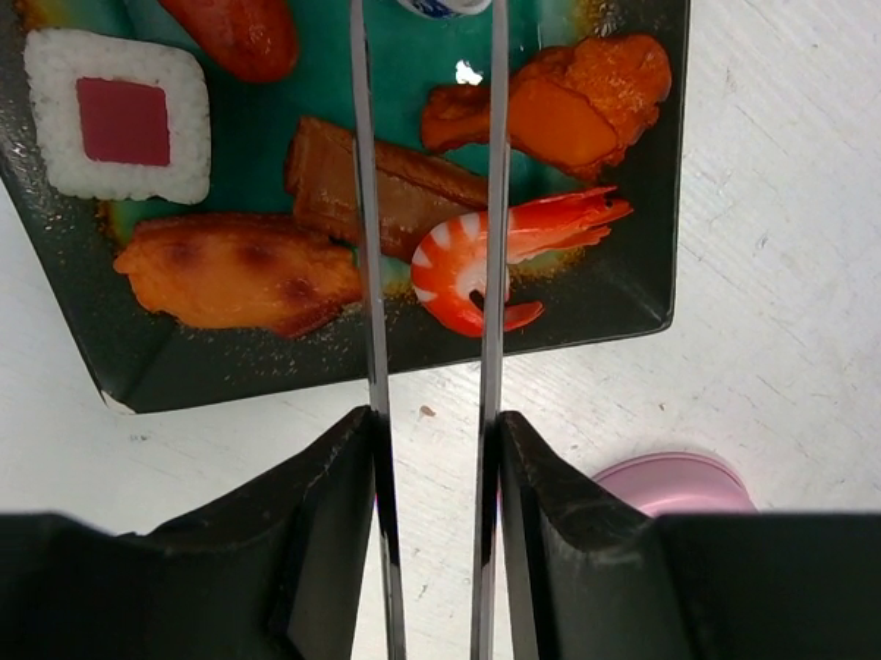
How far apart are the jaw tips and the red sausage? Round it.
Answer:
Something like 11 cm.
How far apart are the jaw tips and the shrimp located at (447, 264)? Round it.
Answer:
Something like 6 cm.
